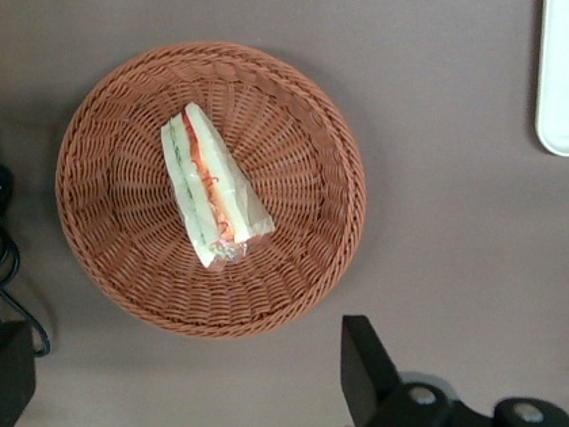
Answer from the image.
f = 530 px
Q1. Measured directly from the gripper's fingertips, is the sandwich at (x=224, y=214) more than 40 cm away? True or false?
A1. false

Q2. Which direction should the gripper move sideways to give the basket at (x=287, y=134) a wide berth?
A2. left

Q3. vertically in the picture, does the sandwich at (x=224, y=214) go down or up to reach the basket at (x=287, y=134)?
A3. up

